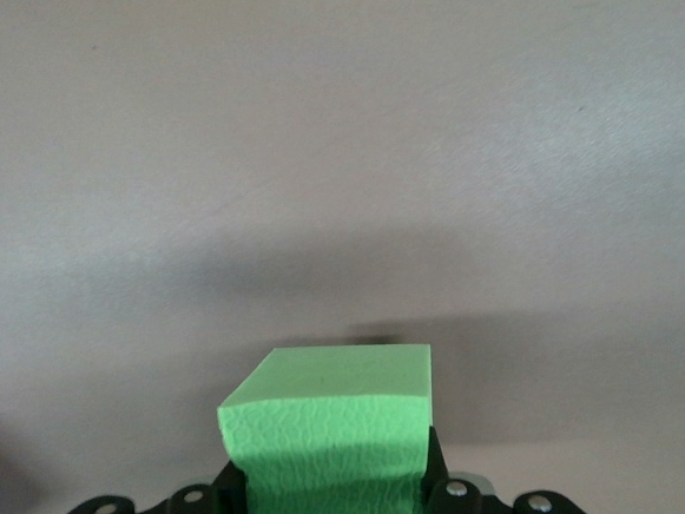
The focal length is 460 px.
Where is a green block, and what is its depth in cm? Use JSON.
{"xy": [324, 428], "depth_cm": 12.4}
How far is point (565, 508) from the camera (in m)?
0.104
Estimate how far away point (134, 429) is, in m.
0.235
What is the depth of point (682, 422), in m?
0.202
